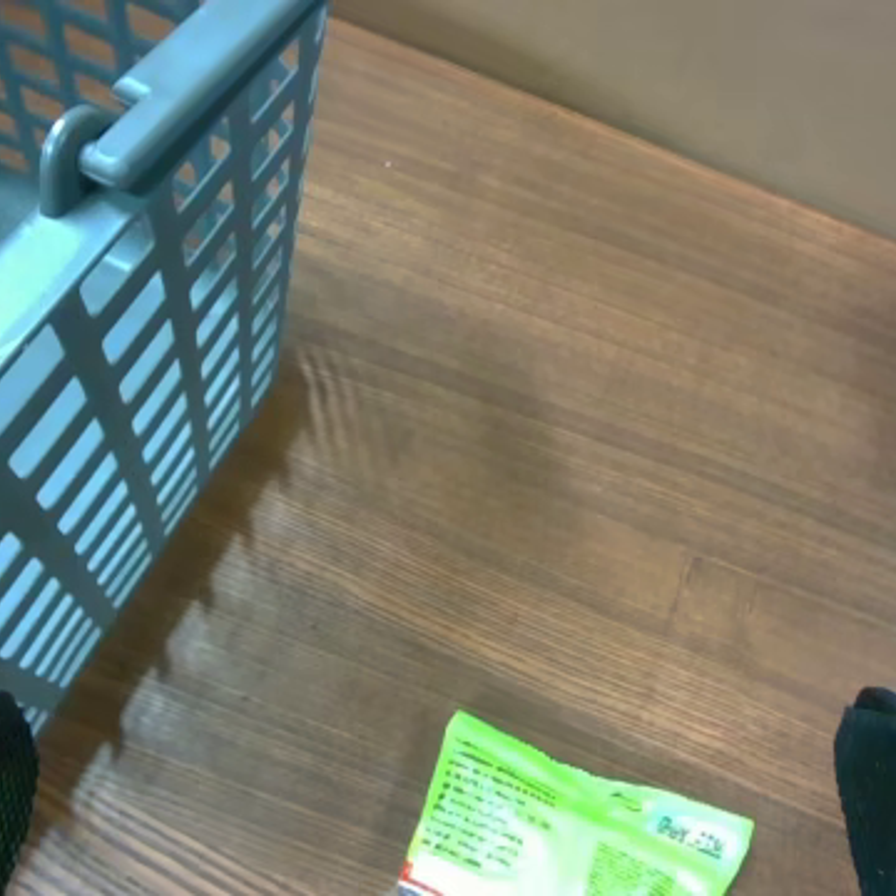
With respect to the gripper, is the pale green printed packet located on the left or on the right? Going by the photo, right.
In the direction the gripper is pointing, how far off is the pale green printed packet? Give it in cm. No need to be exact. Estimated 17 centimeters.
